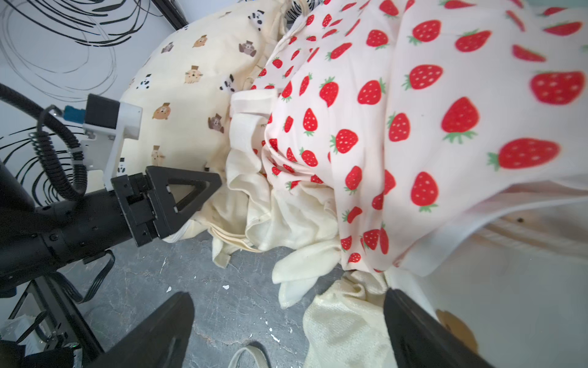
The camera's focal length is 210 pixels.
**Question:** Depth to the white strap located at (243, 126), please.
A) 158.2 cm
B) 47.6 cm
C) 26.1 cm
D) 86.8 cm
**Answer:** C) 26.1 cm

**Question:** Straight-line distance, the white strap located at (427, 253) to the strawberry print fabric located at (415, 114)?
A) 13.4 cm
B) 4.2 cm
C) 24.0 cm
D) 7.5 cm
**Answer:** D) 7.5 cm

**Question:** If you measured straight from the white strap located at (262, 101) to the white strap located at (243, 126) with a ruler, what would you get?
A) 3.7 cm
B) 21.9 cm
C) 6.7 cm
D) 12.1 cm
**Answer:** A) 3.7 cm

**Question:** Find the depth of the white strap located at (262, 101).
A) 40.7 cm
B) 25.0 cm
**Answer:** B) 25.0 cm

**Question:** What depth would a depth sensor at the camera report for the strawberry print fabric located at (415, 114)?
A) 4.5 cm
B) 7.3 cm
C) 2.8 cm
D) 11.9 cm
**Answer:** D) 11.9 cm

